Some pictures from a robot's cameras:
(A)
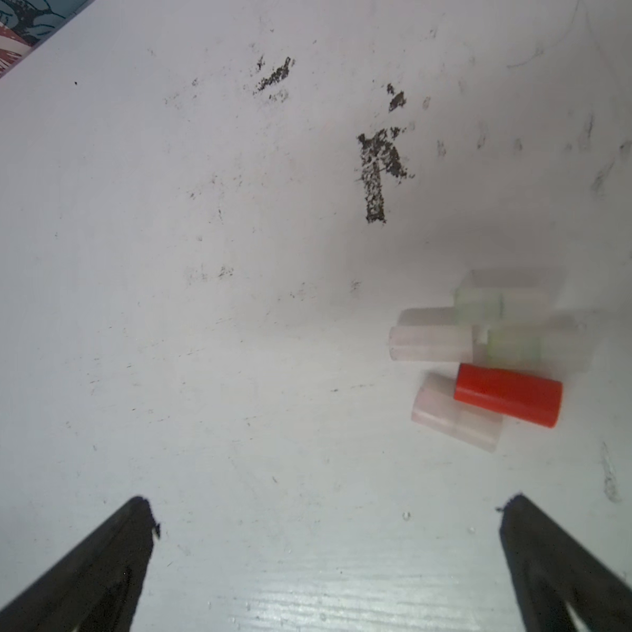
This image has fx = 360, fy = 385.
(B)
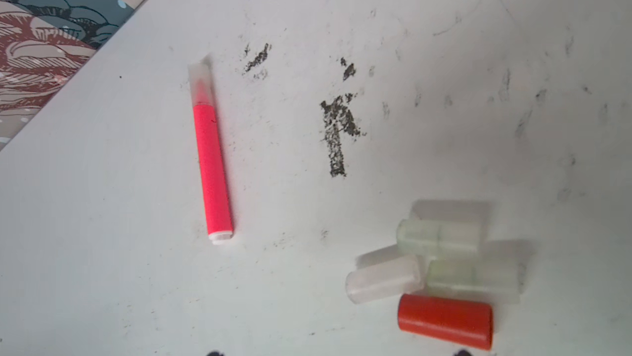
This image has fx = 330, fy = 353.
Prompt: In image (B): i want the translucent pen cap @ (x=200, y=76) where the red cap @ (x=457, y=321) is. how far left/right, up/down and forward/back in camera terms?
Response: 6 inches right; 5 inches down; 5 inches back.

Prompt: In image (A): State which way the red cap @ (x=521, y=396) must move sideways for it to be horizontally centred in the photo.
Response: Left.

